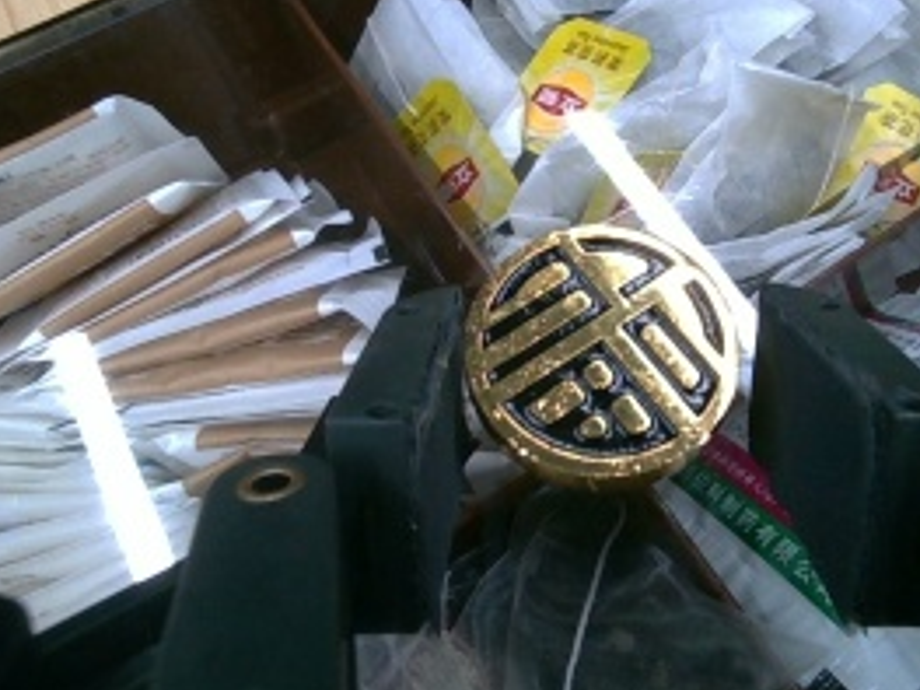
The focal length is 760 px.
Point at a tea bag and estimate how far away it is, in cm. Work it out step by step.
Location: (760, 159)
Endpoints: (713, 242), (808, 83)
Size in the image = √((808 − 713)² + (242 − 83)²) = 185 px
Physical size ≈ 3.6 cm
Depth = focal length × physical size ÷ size in the image = 760 × 3.6 ÷ 185 = 14.8 cm
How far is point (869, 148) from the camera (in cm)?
14.3
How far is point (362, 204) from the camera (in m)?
0.161
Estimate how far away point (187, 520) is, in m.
0.113
